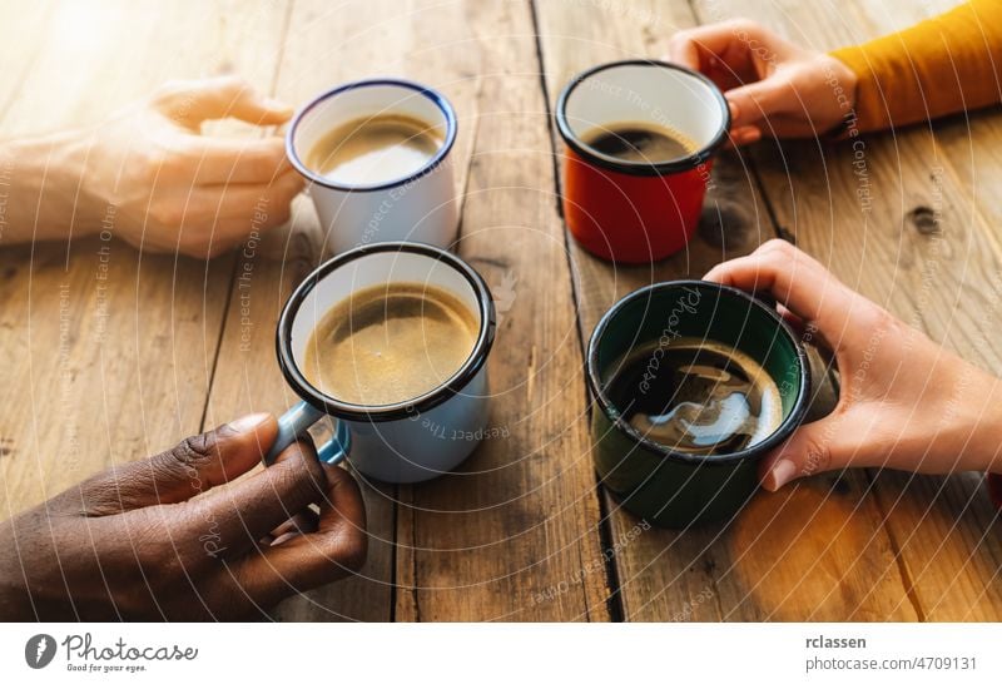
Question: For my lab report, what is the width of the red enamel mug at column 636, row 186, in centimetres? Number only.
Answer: 9.4

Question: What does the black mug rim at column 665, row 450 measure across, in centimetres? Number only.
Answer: 8.4

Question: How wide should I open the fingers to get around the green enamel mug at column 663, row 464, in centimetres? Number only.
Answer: 8.6

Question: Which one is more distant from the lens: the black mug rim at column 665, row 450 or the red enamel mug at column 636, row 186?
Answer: red enamel mug

